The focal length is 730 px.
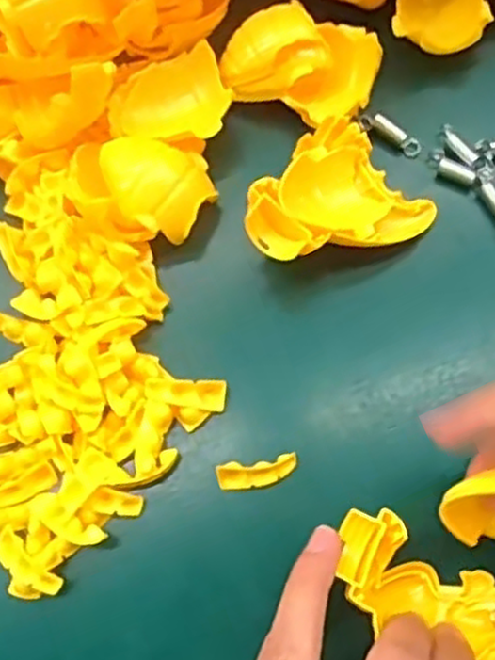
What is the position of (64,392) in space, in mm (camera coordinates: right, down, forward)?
(-65, 22, 263)

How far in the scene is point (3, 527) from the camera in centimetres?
26.4

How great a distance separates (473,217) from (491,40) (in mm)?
83

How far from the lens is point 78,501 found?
10.21 inches

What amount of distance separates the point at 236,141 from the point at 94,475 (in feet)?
0.512

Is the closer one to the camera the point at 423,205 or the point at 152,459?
the point at 152,459

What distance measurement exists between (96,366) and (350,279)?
117 millimetres

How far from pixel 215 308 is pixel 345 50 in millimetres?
117

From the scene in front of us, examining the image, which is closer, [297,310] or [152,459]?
[152,459]

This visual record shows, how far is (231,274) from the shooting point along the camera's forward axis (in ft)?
1.054

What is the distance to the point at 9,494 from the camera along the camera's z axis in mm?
269

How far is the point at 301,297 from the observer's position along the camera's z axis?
32.1cm

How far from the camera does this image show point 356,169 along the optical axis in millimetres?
296

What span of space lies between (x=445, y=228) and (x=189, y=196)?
10.8cm

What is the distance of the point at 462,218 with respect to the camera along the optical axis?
306mm

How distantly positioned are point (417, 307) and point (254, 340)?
2.80 inches

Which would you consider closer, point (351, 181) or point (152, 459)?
point (152, 459)

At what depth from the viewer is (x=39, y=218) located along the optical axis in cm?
29.5

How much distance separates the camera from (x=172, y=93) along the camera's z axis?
12.01 inches

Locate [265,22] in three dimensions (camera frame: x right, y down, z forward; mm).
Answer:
(8, -119, 297)

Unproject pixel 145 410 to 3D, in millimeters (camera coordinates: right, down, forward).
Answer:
(-38, 30, 273)
